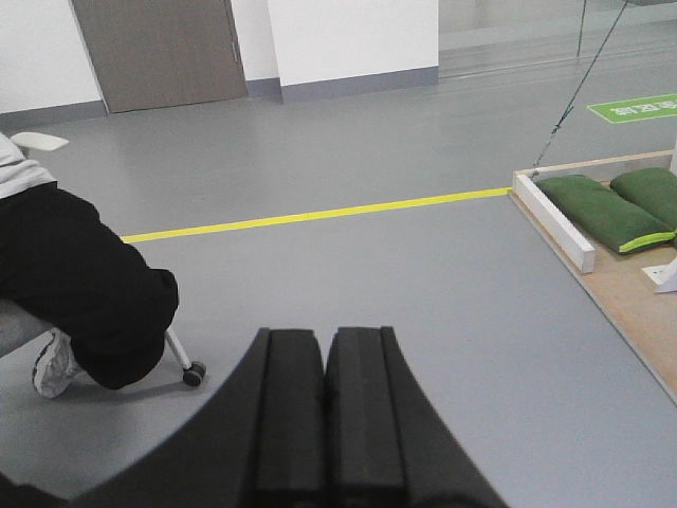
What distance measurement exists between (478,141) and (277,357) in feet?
7.91

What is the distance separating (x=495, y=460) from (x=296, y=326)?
0.61m

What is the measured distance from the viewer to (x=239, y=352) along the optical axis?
139.1 centimetres

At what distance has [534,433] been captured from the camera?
1085 mm

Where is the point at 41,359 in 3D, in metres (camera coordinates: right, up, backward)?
(-0.685, -0.311, -1.276)

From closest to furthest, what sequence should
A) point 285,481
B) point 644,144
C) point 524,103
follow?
point 285,481 → point 644,144 → point 524,103

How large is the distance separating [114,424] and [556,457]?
0.97 m

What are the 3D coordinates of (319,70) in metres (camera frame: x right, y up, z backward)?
(-0.031, 0.949, -3.096)

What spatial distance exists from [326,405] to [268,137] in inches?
106.81

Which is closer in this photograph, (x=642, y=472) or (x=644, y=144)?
(x=642, y=472)

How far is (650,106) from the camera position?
97.20 inches

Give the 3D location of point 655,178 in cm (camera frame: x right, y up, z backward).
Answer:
(106.5, 17.0, -169.8)

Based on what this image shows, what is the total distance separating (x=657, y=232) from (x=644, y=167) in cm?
43.8

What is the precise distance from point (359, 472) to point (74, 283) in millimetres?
929

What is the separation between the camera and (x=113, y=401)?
4.280 feet

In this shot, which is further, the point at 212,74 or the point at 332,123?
the point at 212,74

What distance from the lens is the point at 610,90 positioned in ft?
8.89

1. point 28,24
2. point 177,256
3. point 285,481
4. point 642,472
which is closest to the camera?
point 285,481

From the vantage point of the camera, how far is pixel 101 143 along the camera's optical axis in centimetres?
299.9

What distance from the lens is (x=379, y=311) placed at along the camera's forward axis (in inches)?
57.55

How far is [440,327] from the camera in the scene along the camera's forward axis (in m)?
1.38

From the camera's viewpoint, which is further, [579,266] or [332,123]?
[332,123]

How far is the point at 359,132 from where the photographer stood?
264.9 centimetres
